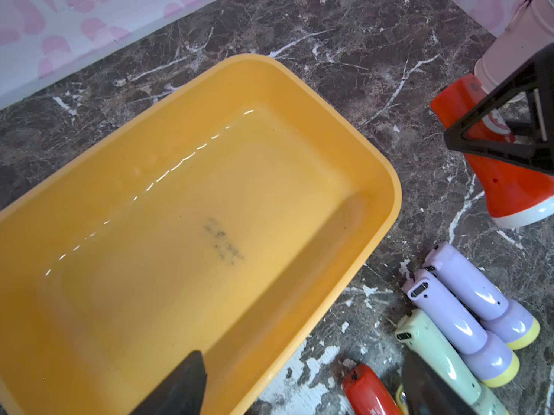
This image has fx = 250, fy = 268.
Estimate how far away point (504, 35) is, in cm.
36.5
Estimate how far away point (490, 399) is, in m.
0.238
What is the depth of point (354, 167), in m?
0.301
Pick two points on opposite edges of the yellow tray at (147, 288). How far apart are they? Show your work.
Real size ≈ 24.8 cm
Edge pixels: (97, 144), (266, 385)
Size in the image = √((266 - 97)² + (385 - 144)²) = 294 px
